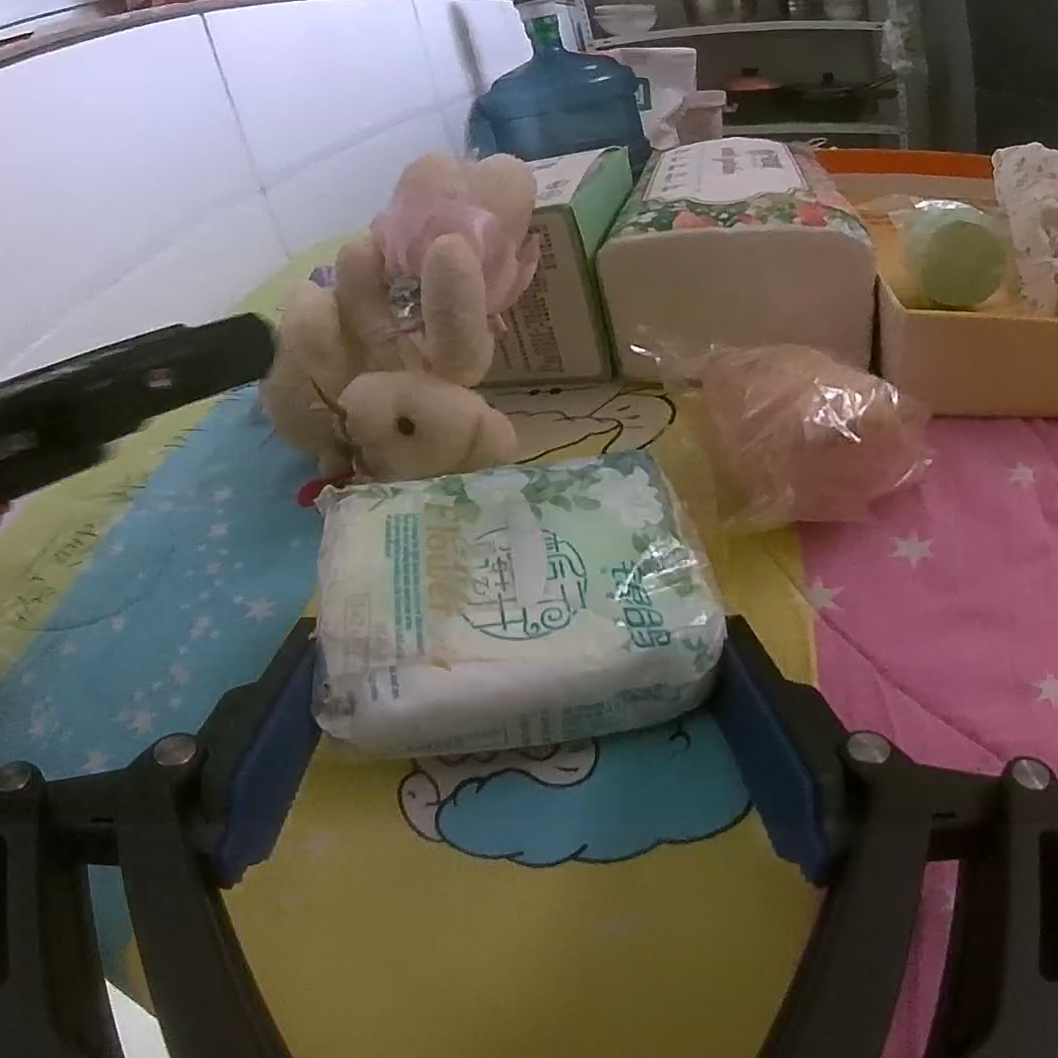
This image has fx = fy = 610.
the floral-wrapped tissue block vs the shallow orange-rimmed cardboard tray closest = floral-wrapped tissue block
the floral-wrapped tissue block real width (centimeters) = 7
